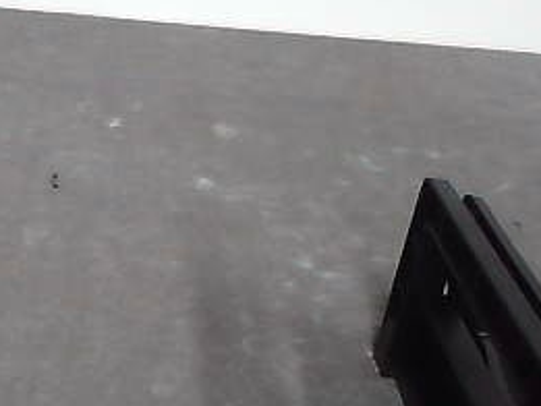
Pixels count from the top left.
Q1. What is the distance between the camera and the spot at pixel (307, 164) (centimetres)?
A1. 52.2 cm

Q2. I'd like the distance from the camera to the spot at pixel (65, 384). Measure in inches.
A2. 12.7 in

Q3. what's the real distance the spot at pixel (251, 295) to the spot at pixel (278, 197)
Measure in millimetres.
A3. 95 mm

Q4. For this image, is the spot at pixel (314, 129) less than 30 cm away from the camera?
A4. no

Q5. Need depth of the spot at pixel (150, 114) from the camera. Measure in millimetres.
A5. 552 mm

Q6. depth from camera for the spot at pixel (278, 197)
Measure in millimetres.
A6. 480 mm

